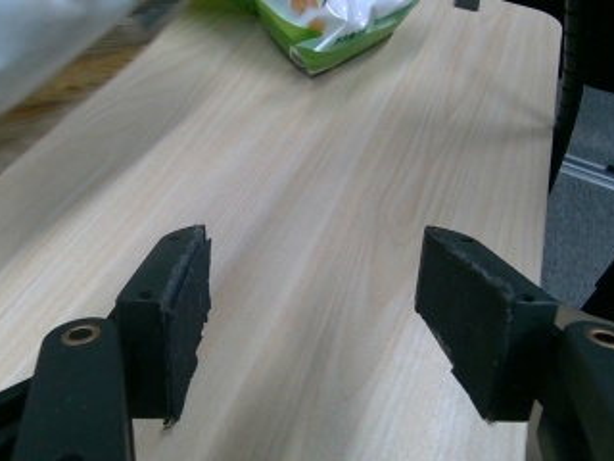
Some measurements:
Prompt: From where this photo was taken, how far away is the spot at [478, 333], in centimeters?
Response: Close to 8.2 centimeters.

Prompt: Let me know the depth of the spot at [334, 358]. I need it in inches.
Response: Its depth is about 6.8 inches.

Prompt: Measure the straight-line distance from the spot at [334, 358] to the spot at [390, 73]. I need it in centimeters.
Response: Best guess: 21.1 centimeters.

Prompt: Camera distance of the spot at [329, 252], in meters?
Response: About 0.203 meters from the camera.

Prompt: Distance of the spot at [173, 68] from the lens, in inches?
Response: Approximately 10.8 inches.

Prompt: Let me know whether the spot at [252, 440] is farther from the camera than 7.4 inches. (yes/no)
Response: No

